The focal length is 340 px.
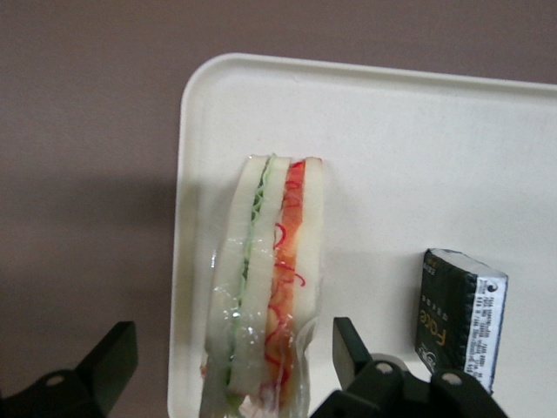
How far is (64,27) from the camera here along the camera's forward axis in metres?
0.214

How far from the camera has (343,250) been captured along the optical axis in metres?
0.234

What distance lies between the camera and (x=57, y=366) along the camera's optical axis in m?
0.246

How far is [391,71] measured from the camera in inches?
8.39

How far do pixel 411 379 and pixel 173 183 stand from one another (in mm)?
182

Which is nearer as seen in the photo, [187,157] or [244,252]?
[244,252]

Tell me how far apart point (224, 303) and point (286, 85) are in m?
0.142

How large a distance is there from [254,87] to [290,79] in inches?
0.93

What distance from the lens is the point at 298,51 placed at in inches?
8.54

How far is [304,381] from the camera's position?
5.86 inches

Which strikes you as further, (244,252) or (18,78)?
(18,78)

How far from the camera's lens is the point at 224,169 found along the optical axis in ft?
0.738

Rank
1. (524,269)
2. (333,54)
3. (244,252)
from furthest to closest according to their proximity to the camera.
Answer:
(524,269) > (333,54) > (244,252)

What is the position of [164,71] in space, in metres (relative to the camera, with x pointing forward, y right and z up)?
(0.218, -0.076, 0.092)

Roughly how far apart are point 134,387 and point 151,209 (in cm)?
13.5

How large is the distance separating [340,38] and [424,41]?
5.4 centimetres

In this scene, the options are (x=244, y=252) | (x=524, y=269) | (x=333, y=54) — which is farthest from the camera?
(x=524, y=269)

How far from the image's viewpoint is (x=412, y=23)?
0.705ft

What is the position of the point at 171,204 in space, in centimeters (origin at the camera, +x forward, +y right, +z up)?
(23.0, -7.5, 0.6)

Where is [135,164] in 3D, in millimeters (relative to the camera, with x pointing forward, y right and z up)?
(226, -98, 33)

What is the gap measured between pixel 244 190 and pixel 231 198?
2.4 centimetres

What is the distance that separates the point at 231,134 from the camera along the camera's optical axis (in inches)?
8.74

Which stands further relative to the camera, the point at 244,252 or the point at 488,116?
the point at 488,116
